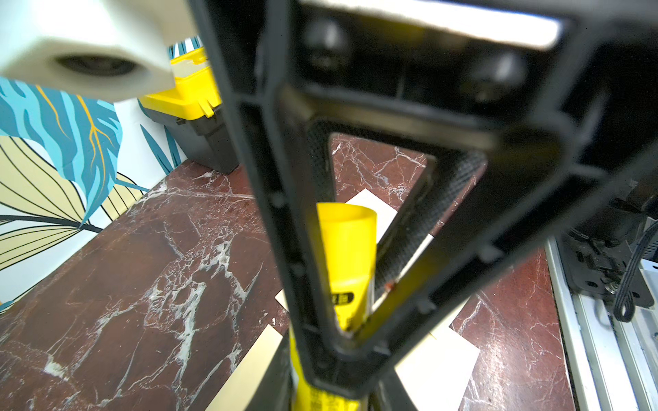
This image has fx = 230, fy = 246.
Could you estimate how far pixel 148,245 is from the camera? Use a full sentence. Measured from the camera, pixel 148,245 is 40 centimeters away.
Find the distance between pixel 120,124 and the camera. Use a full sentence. Pixel 120,124 is at a depth of 46 centimeters.
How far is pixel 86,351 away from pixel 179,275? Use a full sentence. Measured point to point, pixel 86,351 and pixel 179,275 are 13 centimeters apart.
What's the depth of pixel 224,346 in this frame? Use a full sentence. Looking through the camera, pixel 224,346 is about 28 centimeters away.
